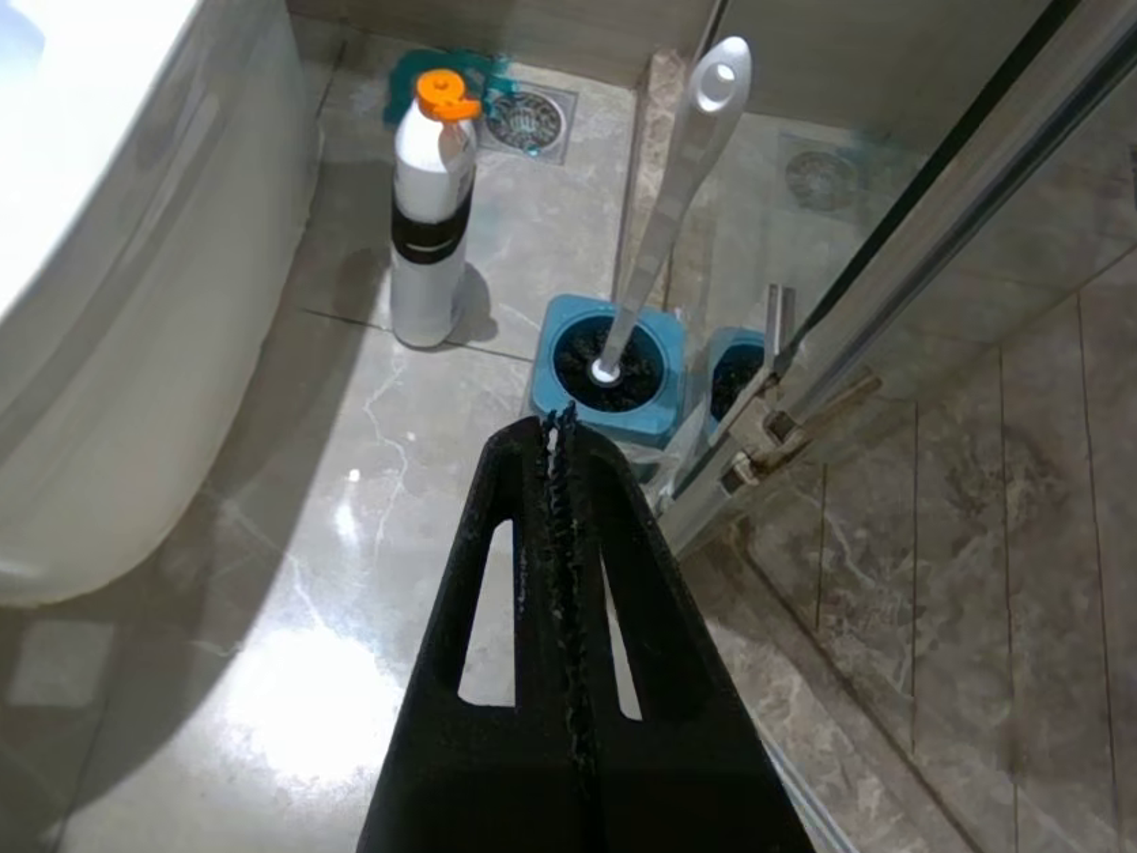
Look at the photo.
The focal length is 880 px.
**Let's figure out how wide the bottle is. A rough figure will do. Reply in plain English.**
I'd say 6 cm.

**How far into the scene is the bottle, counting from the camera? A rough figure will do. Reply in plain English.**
I'd say 60 cm.

